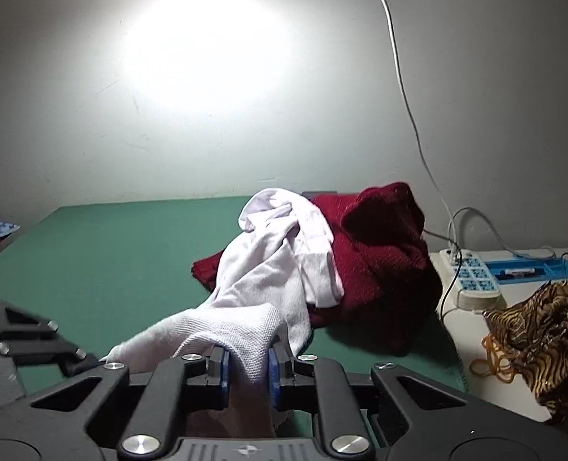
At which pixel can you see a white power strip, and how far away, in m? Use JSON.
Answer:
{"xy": [471, 277], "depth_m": 0.636}

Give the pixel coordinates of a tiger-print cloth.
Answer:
[552,340]

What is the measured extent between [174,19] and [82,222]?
18.92 inches

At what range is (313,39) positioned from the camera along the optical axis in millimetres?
646

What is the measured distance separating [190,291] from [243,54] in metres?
0.488

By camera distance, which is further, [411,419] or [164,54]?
[164,54]

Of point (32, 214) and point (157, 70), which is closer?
point (157, 70)

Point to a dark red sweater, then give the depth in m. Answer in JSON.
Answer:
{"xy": [383, 254], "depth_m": 0.342}

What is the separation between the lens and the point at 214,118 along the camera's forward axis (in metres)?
0.720

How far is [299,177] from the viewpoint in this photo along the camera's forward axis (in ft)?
2.531

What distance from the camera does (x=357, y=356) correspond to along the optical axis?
34.4 centimetres

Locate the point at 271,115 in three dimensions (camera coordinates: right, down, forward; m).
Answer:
(-0.022, -0.238, 0.717)

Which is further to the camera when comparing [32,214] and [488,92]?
[32,214]

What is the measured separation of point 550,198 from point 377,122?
0.532 metres

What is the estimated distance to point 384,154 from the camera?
74.2 cm

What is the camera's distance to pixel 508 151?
2.359 feet

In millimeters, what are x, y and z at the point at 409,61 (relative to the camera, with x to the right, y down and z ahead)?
(267, -352, 656)

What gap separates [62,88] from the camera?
0.677m

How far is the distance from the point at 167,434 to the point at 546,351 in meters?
0.577

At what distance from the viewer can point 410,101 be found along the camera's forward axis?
2.269 feet
